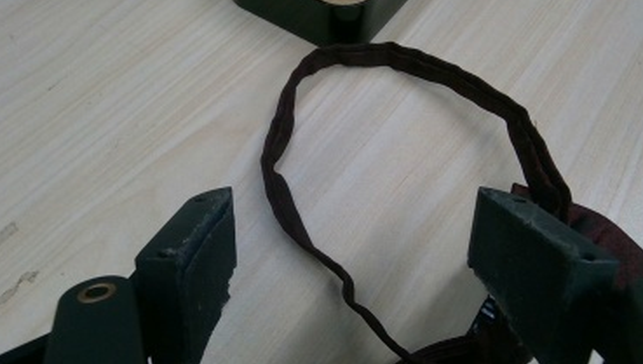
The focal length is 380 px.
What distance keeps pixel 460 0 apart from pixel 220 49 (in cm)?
14.3

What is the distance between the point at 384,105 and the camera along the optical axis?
19.0cm

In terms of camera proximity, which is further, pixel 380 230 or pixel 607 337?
pixel 380 230

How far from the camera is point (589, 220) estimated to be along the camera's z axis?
13.3cm

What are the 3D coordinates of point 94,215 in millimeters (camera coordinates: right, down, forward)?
(-101, 15, 167)

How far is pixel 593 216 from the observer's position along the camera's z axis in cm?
13.4

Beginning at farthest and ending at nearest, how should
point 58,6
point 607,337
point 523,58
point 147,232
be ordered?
1. point 58,6
2. point 523,58
3. point 147,232
4. point 607,337

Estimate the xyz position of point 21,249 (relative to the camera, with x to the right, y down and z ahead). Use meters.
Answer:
(-0.129, 0.029, 0.160)

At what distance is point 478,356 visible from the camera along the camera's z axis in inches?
4.83

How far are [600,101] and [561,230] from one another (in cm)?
15.3

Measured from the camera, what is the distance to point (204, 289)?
3.06 inches

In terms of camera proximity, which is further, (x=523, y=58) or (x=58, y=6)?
(x=58, y=6)

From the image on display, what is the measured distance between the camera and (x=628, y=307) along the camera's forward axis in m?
0.063

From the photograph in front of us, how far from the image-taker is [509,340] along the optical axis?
0.111m

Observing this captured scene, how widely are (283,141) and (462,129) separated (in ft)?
0.283

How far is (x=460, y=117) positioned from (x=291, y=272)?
110 millimetres

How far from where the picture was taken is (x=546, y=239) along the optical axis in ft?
0.240

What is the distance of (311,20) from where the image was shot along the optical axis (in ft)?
0.649

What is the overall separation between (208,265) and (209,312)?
0.011 m

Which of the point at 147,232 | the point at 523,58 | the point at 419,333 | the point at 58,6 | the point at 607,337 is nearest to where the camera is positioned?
the point at 607,337

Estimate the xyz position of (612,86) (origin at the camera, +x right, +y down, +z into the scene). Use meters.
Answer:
(0.148, -0.049, 0.193)

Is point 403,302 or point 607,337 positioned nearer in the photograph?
point 607,337

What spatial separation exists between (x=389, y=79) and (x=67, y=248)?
0.558 feet
